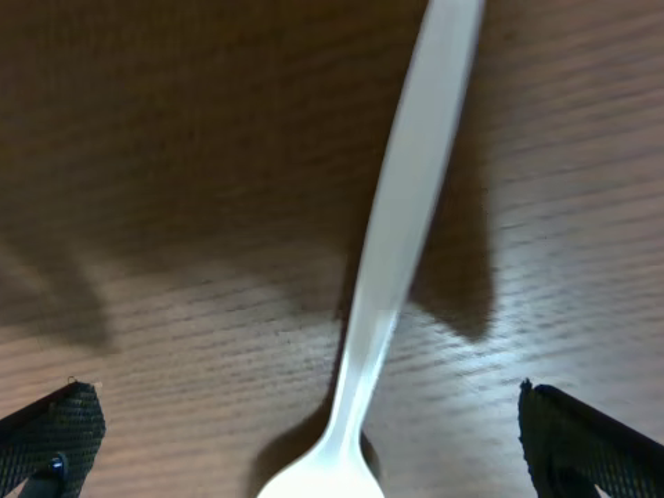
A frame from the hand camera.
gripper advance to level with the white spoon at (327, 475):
0.9 cm
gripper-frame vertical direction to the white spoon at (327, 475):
down
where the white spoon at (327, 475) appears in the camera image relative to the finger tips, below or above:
below
